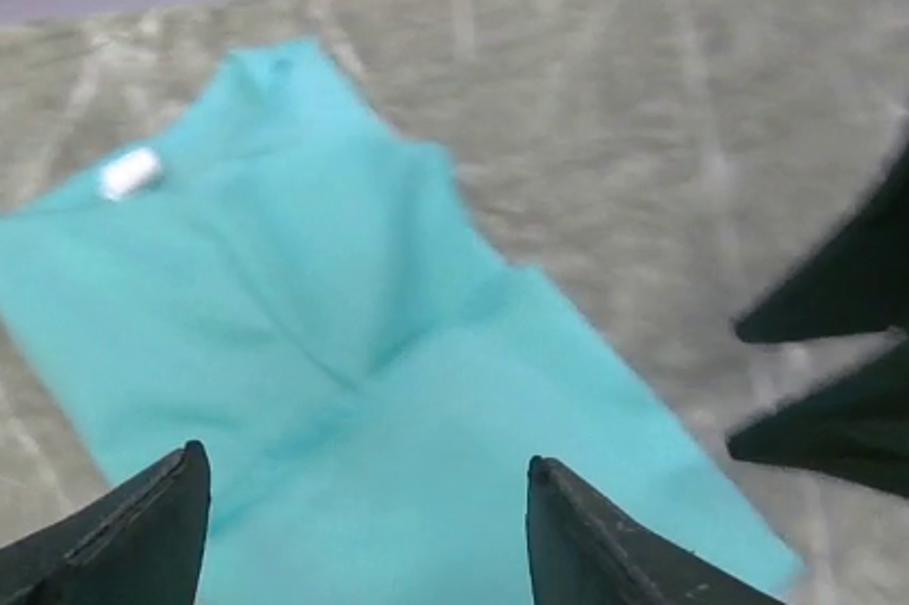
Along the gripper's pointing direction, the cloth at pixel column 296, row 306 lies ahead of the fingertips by 0.201 metres.
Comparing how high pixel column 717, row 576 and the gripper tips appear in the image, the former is lower.
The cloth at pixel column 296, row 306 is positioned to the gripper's left.
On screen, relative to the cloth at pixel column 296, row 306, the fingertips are lower.
